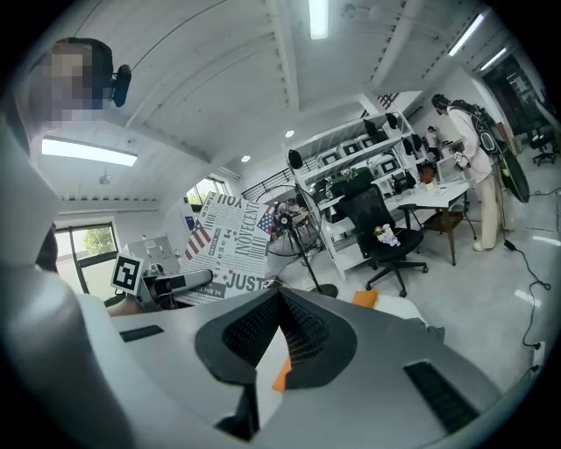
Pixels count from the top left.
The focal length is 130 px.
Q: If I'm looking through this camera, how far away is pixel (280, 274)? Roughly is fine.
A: about 2.4 m
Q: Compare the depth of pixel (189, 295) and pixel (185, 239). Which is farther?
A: pixel (185, 239)
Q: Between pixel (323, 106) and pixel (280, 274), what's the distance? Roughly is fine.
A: about 3.3 m
